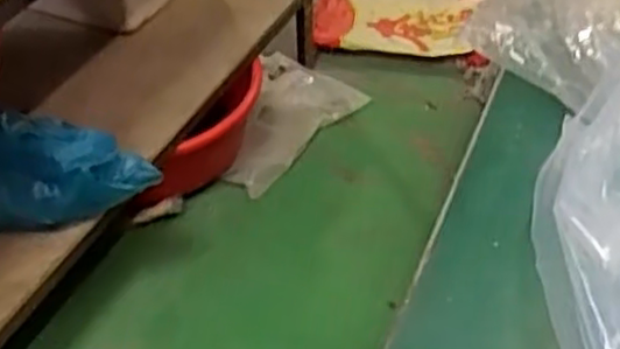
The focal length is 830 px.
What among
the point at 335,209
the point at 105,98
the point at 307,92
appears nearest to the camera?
the point at 105,98

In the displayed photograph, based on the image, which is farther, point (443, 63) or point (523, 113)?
point (443, 63)

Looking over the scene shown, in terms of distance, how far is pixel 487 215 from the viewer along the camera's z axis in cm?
44.7

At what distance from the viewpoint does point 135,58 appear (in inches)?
54.19

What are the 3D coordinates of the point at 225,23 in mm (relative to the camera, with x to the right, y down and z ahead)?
(-147, -262, 1448)

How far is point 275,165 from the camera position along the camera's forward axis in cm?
150.8

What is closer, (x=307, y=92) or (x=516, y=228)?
(x=516, y=228)

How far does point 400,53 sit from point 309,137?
32.5 centimetres

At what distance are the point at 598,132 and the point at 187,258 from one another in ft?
3.744

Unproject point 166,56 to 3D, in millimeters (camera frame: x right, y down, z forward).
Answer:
(-235, -193, 1361)

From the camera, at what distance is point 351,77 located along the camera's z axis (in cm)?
174.6

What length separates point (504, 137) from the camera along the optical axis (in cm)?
48.0

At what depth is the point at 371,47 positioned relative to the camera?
69.77 inches

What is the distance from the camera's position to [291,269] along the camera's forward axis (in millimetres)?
1381

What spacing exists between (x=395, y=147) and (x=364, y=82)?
210 millimetres

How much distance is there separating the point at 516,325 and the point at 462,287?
0.114 ft

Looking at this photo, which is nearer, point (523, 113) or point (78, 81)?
point (523, 113)

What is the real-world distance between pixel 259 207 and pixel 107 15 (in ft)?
1.388

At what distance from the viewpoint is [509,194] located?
452mm

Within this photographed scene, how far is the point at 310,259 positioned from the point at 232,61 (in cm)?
35.5

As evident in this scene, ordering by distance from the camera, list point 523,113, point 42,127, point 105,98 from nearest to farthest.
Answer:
point 523,113 → point 42,127 → point 105,98

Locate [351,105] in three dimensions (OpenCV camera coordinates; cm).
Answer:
(8.1, -13.4, 162.1)

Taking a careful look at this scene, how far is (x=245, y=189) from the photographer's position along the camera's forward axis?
1472 mm
